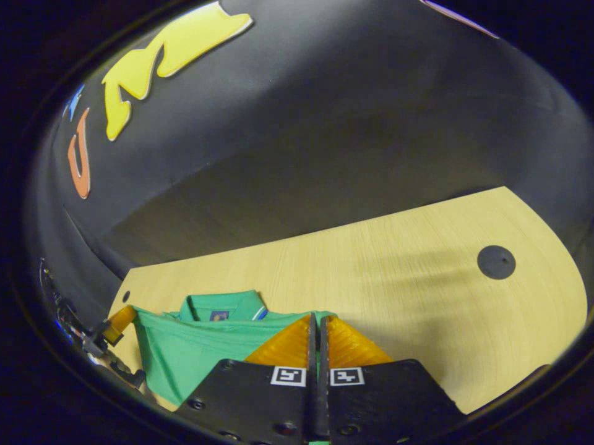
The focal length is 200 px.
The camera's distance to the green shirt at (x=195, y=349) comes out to 19.0 cm.
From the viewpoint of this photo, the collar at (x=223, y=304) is 25.4 cm away.
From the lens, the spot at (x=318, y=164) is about 22.9 cm away.
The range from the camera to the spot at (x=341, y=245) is 27.7 cm.
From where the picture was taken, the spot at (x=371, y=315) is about 17.4 cm away.
